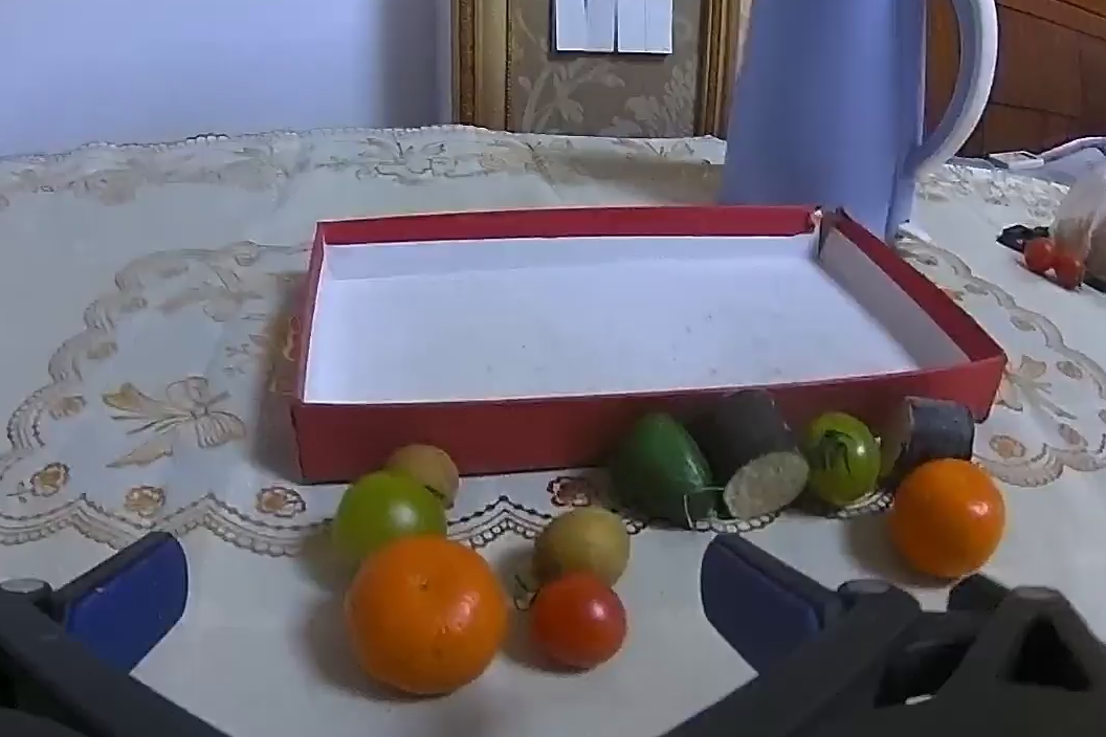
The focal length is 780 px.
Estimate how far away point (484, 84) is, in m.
0.947
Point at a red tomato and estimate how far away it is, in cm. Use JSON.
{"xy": [580, 625], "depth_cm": 20.1}
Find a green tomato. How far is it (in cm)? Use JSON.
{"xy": [842, 454], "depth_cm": 24.8}
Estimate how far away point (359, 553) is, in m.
0.223
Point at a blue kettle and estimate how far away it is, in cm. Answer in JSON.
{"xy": [831, 90], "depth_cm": 45.1}
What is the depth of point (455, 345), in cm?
36.8
